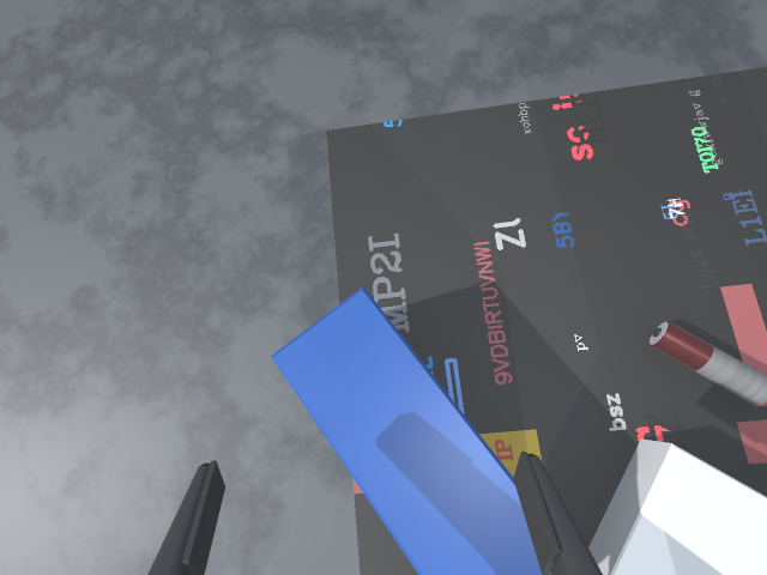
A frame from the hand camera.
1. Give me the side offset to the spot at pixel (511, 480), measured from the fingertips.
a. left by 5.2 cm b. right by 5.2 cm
b
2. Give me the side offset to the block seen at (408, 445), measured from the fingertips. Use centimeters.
right by 1.5 cm
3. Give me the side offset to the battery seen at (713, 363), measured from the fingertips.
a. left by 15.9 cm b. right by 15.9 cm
b
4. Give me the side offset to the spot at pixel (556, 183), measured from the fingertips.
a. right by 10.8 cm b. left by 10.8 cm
a
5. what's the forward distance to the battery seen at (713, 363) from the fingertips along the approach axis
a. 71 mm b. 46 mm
a
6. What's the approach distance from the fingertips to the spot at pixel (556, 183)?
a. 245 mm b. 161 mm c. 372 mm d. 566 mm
b
